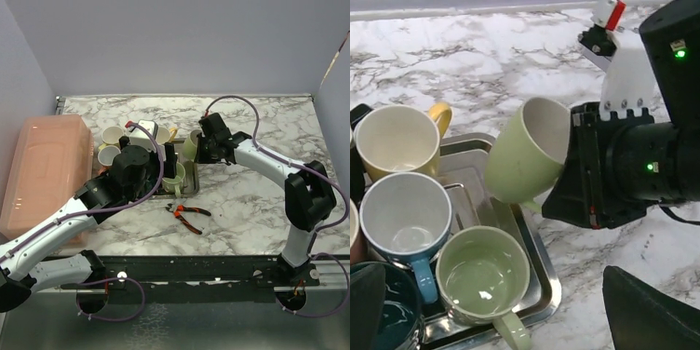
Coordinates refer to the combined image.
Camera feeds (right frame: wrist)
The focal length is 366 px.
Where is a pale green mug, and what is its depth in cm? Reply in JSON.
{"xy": [531, 149], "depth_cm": 32.5}
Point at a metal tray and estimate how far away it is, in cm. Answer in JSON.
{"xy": [545, 279], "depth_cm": 43.2}
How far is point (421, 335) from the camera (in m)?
0.369
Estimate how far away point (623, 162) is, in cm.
26.4
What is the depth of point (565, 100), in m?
0.555
